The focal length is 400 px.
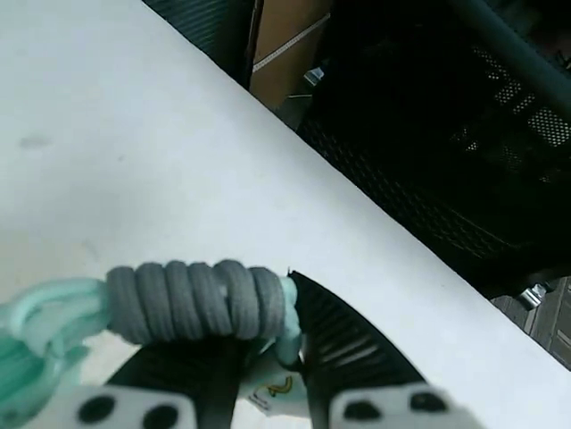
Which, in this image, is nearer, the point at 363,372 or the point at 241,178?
the point at 363,372

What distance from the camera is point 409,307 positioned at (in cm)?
38.5

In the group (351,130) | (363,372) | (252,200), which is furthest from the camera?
(351,130)

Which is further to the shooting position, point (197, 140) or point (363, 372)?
point (197, 140)

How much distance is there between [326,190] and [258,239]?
99 mm

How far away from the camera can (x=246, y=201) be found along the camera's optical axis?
38.1 cm

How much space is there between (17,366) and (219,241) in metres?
0.250

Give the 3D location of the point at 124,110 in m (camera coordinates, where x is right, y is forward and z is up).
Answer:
(-0.162, 0.383, 0.099)

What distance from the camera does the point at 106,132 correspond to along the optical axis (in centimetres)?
36.5

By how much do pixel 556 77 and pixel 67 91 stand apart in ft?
1.389

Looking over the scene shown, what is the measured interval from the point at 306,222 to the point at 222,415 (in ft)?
0.986

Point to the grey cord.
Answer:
[195,299]

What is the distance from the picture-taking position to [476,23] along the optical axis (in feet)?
1.080

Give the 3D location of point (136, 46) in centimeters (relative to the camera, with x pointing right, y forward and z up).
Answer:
(-16.6, 42.6, 17.7)

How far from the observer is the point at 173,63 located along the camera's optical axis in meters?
0.433

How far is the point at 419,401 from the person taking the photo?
0.256 feet

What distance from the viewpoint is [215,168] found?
1.268ft

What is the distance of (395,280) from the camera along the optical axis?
395mm
